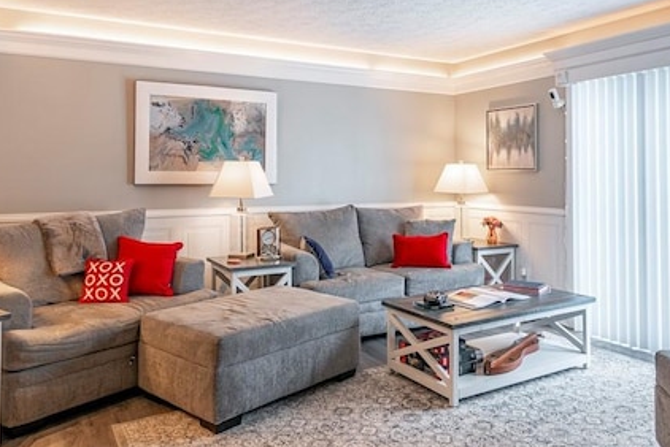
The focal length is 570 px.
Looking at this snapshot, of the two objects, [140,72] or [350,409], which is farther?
[140,72]

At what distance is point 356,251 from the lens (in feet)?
16.6

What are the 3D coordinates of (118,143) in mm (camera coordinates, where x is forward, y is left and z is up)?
(4534, 1670, 621)

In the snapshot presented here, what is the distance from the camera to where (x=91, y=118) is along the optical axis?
4442mm

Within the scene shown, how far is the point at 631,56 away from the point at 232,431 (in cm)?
364

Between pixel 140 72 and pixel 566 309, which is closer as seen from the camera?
pixel 566 309

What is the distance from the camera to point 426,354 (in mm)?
3305

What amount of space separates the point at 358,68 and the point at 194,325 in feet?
11.1

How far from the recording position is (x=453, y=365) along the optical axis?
307 centimetres

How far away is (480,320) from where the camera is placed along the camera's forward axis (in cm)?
313

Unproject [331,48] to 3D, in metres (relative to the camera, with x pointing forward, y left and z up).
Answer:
(5.31, 0.03, 1.64)

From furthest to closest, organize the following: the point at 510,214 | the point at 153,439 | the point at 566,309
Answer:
the point at 510,214
the point at 566,309
the point at 153,439

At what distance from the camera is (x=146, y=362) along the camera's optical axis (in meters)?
3.26

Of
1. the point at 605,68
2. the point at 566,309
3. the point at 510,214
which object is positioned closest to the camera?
the point at 566,309

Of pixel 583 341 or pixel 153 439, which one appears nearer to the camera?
pixel 153 439

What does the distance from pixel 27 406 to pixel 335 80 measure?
375 cm

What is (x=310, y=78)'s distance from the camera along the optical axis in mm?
5318

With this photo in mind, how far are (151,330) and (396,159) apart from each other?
3.35 metres

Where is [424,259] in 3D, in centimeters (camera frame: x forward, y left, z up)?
(492, -79, -31)

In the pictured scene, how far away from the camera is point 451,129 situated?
20.2 ft

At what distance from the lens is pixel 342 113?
18.1 ft

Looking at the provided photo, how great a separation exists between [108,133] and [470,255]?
10.6 feet

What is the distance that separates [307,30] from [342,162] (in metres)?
1.37
